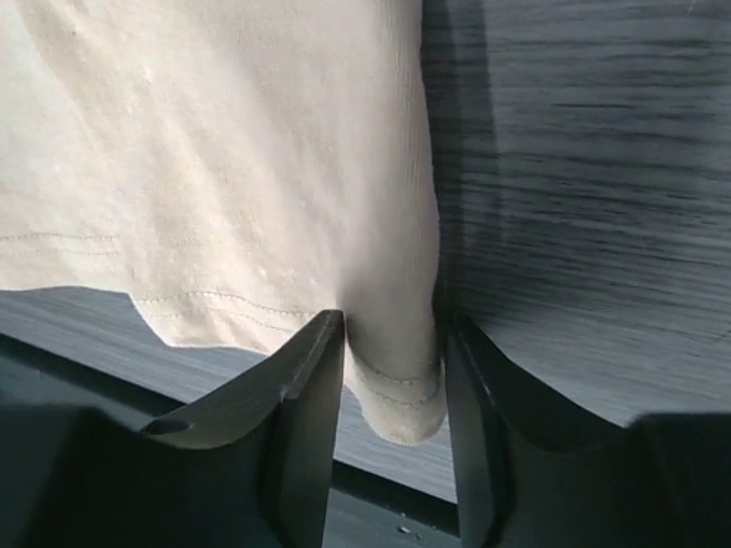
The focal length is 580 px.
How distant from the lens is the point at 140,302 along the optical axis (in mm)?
203

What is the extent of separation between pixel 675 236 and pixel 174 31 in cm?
12.1

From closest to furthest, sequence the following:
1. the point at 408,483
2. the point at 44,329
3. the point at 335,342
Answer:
the point at 335,342
the point at 408,483
the point at 44,329

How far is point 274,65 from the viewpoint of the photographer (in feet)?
0.420

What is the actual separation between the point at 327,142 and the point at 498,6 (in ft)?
0.155

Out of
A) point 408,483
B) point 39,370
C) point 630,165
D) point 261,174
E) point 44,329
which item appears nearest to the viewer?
point 630,165

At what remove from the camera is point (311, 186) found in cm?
14.0

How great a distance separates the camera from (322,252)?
148 millimetres

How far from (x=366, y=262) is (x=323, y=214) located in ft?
0.057

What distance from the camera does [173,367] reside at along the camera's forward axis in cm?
24.8

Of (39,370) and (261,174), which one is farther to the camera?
(39,370)

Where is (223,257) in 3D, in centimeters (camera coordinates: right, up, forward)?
(-4.2, 0.5, 17.3)

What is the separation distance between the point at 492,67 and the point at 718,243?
0.179ft

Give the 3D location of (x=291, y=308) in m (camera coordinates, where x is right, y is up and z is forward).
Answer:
(-0.021, -0.010, 0.167)

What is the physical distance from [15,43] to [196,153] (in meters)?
0.070

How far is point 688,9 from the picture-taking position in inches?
3.42

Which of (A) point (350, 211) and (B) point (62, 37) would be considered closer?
(A) point (350, 211)

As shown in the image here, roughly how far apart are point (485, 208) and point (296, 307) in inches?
2.55

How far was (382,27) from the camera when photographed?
0.349 ft

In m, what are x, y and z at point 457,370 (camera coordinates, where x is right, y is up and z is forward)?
(0.017, -0.017, 0.103)

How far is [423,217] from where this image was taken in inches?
4.92

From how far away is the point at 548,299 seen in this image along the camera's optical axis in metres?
0.131

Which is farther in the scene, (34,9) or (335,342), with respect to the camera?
(34,9)
